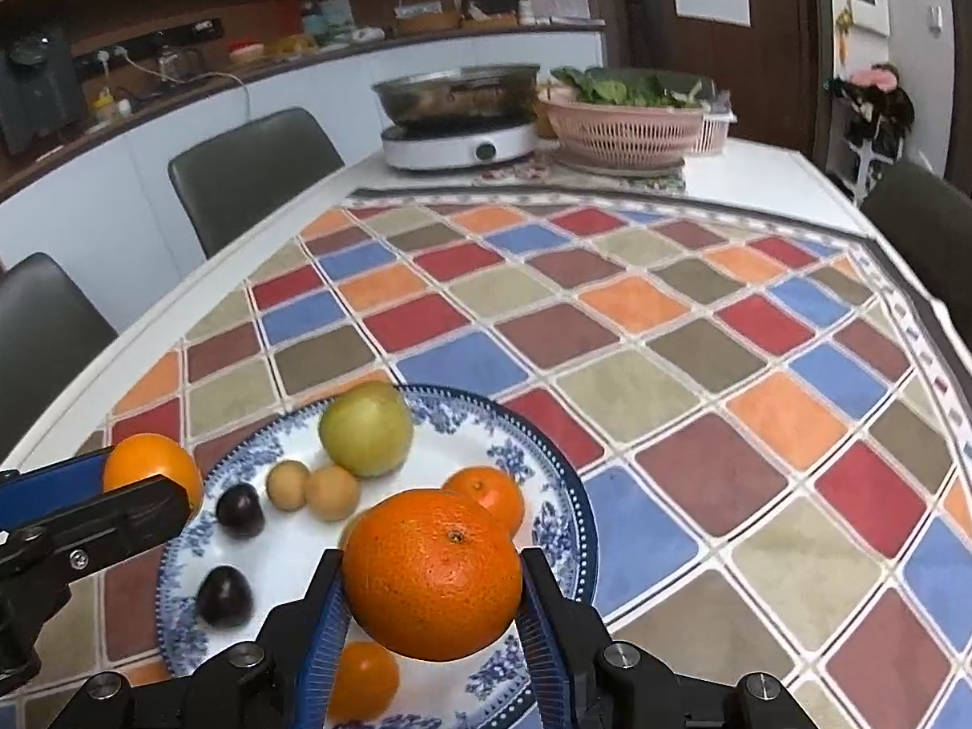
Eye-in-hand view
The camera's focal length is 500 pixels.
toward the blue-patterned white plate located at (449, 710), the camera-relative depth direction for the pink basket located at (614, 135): closer
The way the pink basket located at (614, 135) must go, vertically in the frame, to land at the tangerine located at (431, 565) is down.
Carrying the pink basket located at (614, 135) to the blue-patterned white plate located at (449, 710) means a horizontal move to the left in the frame.
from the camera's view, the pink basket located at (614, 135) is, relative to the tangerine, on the right.
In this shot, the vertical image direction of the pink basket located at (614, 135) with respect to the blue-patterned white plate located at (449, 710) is up.
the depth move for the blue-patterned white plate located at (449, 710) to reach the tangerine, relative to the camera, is closer
